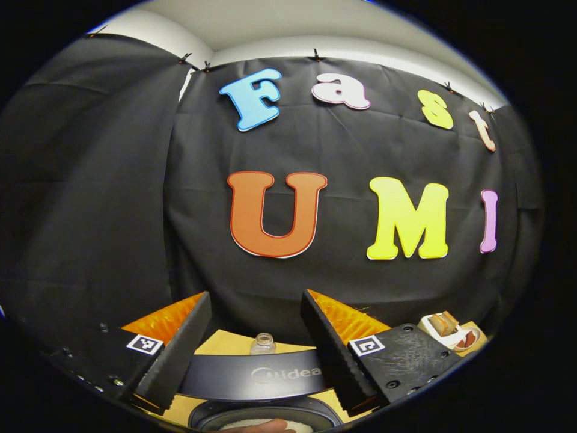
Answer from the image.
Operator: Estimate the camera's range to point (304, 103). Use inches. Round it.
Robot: Around 24 inches.
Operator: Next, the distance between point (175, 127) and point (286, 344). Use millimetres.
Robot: The distance is about 1022 millimetres.
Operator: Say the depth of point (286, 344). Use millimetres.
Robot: About 520 millimetres.
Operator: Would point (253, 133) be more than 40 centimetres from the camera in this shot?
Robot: Yes
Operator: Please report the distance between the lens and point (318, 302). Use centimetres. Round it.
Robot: The camera is 12 centimetres from point (318, 302).
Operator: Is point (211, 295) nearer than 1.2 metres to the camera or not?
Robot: Yes
